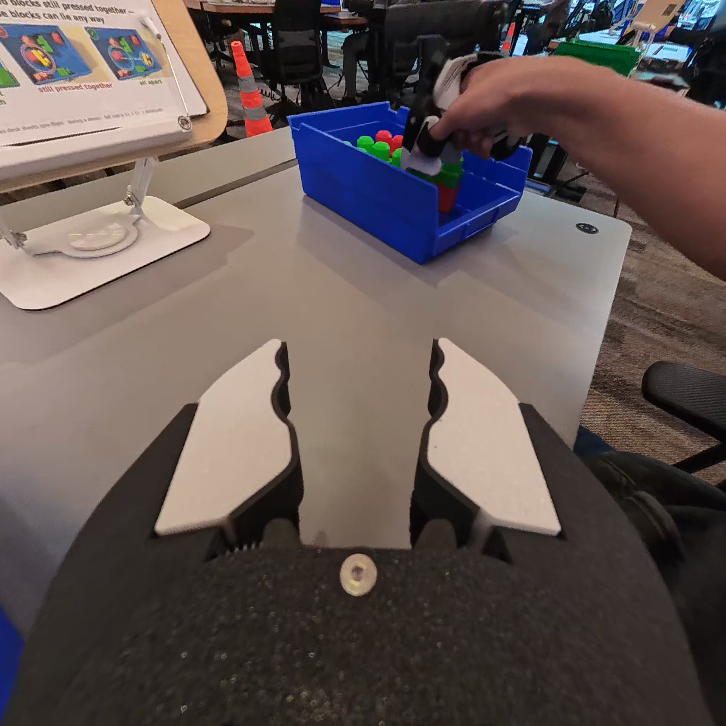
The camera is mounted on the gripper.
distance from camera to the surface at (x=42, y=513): 7.9 in.
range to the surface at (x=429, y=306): 14.0 in.
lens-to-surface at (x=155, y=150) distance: 12.0 in.
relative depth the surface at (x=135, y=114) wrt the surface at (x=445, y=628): 9.6 in.
